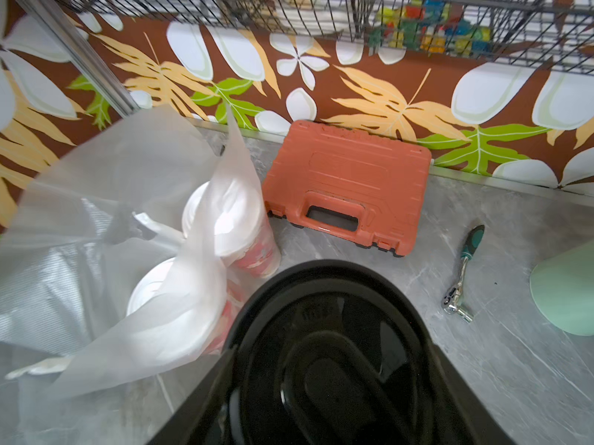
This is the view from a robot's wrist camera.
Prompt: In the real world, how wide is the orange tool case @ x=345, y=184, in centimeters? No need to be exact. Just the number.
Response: 26

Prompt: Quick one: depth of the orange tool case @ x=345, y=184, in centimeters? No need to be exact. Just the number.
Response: 42

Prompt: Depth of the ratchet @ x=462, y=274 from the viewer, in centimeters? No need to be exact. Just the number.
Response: 38

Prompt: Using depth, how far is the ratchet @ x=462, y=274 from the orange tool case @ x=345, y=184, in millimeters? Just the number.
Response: 222

